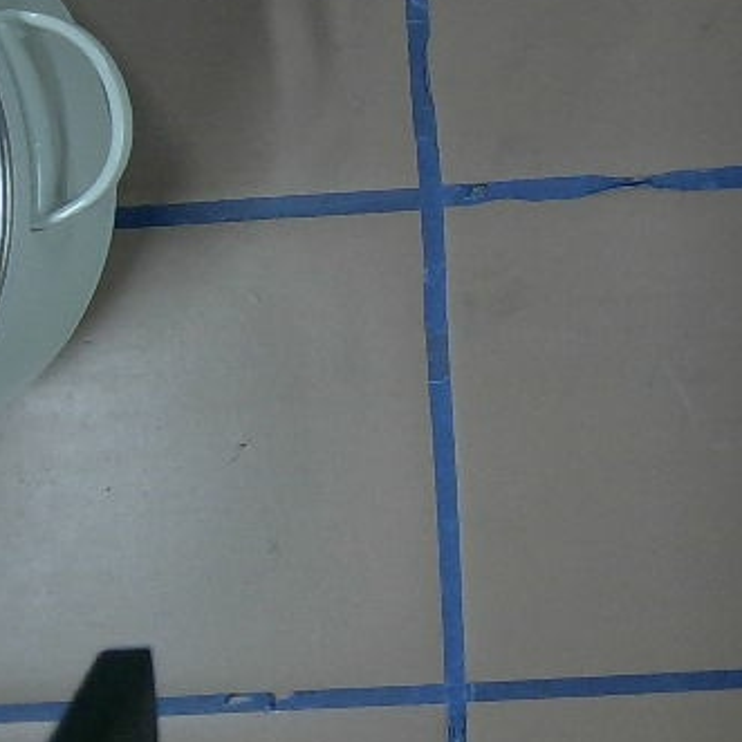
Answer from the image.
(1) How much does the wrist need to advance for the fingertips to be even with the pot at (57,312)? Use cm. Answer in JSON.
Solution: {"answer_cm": 24.8}
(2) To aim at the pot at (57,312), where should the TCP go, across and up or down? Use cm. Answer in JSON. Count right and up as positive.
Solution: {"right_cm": -14.1, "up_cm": 2.1}
